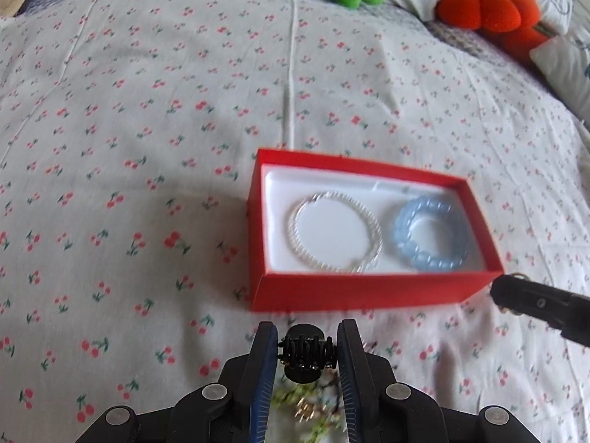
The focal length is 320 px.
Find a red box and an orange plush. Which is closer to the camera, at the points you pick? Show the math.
Red box: pixel (275, 292), depth ≈ 18.1 cm
Orange plush: pixel (471, 5), depth ≈ 57.5 cm
Comparison: 18.1 < 57.5
Closer: red box
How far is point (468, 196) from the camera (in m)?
0.252
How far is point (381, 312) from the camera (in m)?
0.231
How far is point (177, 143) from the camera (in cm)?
25.6
